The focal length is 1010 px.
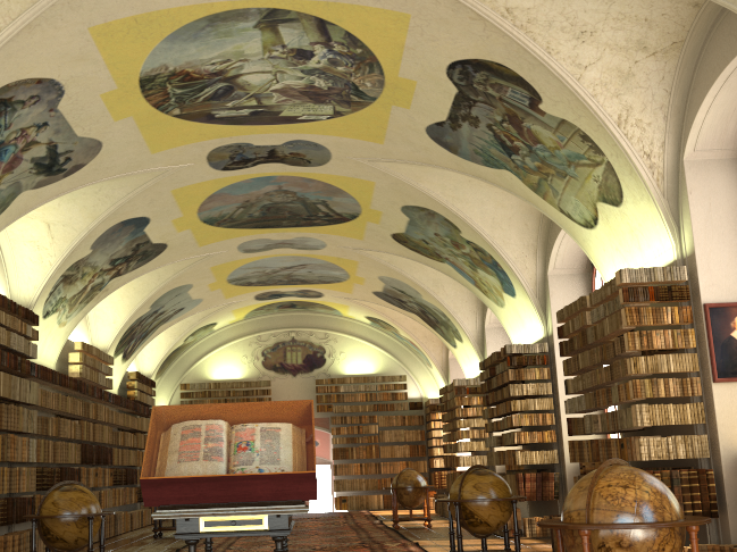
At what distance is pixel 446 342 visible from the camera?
32.3 meters

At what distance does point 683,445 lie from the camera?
504 inches

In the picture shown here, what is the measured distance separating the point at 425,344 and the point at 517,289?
48.8 feet

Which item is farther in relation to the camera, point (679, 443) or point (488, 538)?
point (488, 538)

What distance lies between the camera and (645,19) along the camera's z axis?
40.7 feet

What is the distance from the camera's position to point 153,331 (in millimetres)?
31817

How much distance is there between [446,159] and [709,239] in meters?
5.79

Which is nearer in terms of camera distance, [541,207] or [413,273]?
[541,207]

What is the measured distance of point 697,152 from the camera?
530 inches

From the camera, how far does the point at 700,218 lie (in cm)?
1337

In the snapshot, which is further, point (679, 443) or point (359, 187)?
point (359, 187)

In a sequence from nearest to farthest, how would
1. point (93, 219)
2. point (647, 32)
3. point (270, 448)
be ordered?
point (270, 448), point (647, 32), point (93, 219)

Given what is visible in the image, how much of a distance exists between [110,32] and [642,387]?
828 centimetres

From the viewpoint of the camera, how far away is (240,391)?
37297mm

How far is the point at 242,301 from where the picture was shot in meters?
34.9

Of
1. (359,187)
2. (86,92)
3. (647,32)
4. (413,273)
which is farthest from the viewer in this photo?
(413,273)

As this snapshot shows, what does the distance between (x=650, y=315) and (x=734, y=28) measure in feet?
11.9

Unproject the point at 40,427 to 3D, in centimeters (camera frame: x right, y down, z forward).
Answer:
(-672, 311, 2030)

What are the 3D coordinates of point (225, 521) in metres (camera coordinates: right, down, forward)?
(-1.04, 1.78, 7.28)

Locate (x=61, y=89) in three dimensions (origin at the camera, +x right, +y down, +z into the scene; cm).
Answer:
(-441, -269, 1417)

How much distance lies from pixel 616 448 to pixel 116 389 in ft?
68.4

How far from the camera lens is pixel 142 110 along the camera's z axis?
16028mm

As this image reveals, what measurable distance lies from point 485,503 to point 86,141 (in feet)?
27.9
